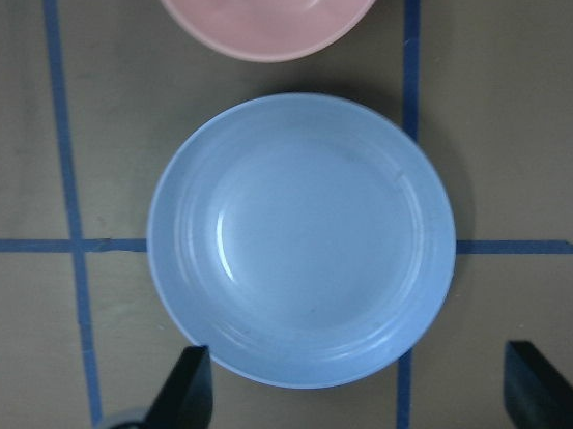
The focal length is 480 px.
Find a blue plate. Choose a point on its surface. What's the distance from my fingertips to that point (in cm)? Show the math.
Where the fingertips would meet: pixel (354, 353), depth ≈ 16.0 cm
Blue plate: pixel (302, 232), depth ≈ 33.4 cm
Forward = object depth − fingertip depth = 33.4 − 16.0 = 17.4 cm
Right of the fingertips ≈ -2.4 cm
Down from the fingertips ≈ -2.1 cm
Total distance = √(forward² + right² + down²) = √(17.4² + (-2.4)² + (-2.1)²) = 17.7 cm
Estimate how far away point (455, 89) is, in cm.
31.1
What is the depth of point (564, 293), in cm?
33.0
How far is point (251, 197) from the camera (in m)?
0.332
